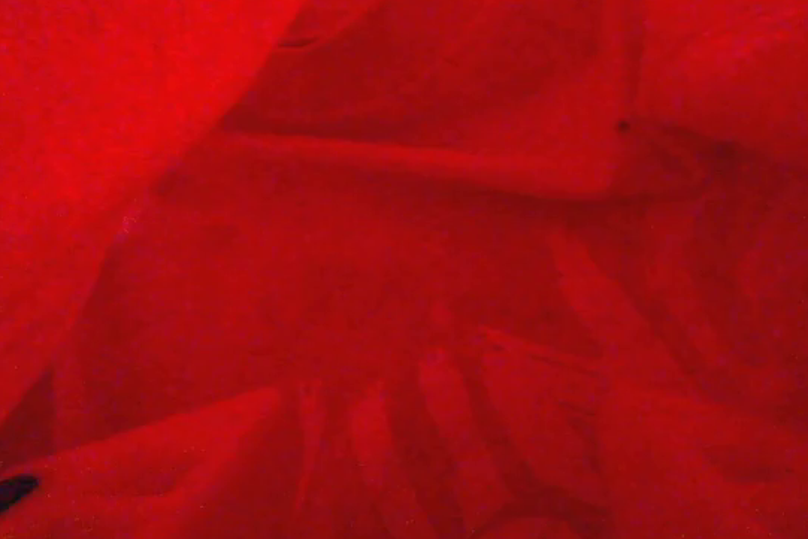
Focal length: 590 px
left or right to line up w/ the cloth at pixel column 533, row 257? right
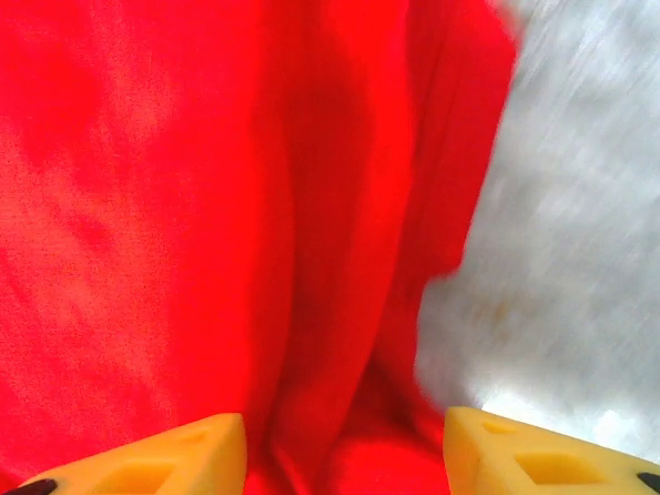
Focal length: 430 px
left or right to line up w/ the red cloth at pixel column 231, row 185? left
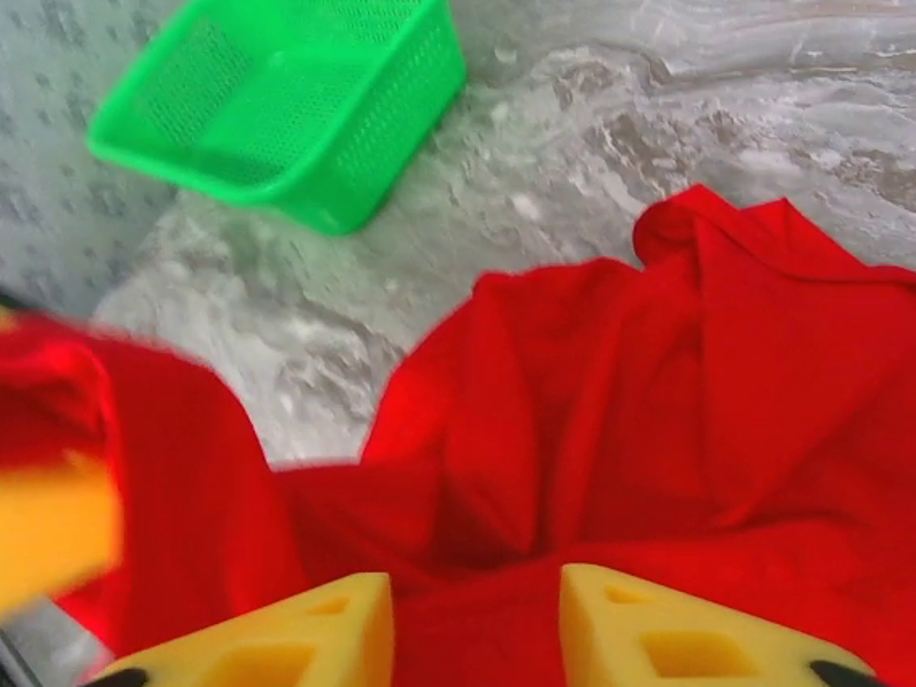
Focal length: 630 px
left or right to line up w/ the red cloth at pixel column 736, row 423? right
